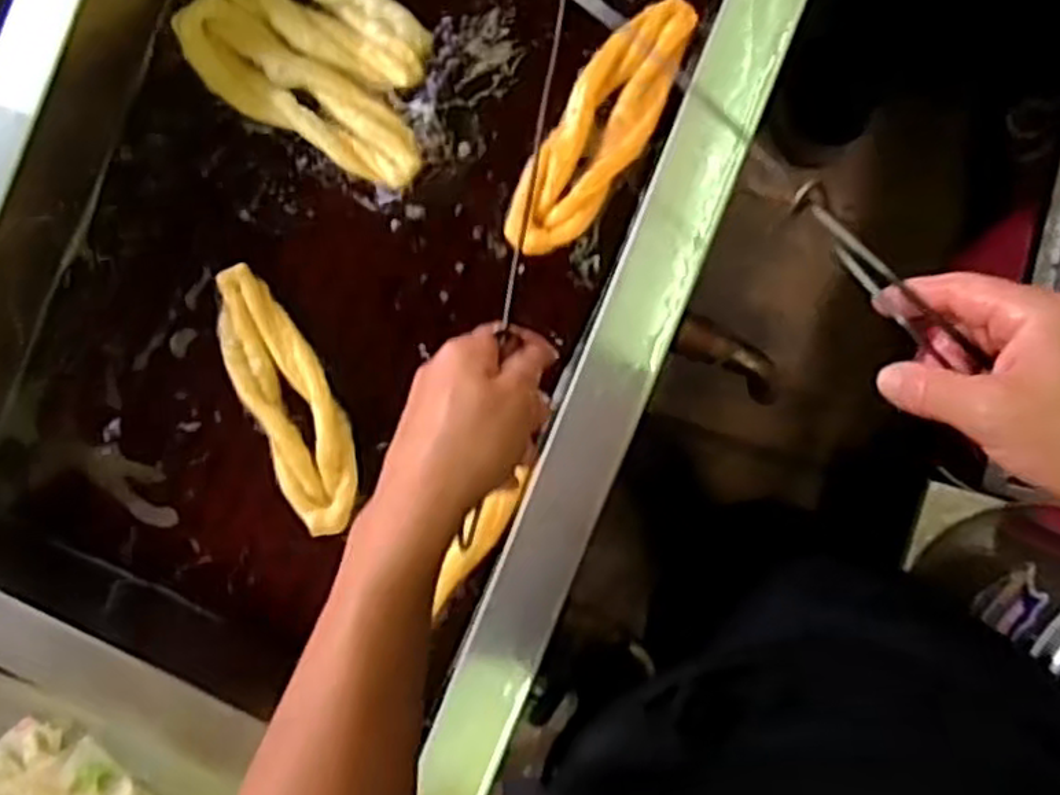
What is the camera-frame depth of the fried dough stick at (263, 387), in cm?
81.0
